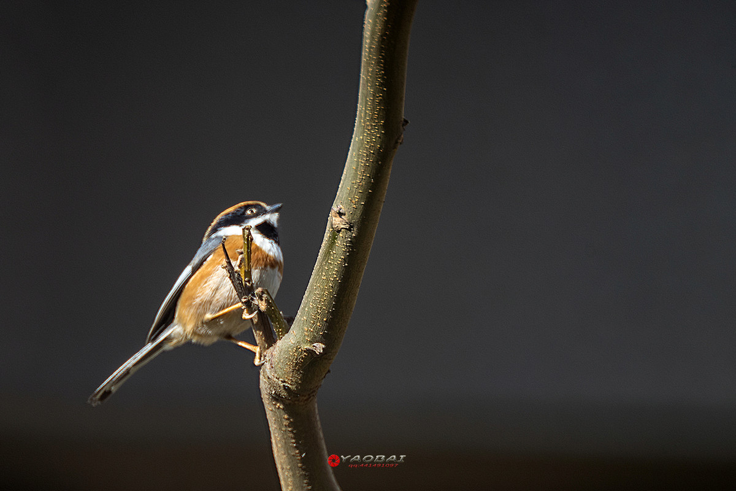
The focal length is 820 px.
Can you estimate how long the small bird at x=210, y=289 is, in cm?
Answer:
10.0 cm
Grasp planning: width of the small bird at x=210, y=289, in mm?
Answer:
39 mm
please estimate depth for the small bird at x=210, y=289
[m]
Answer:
0.295 m
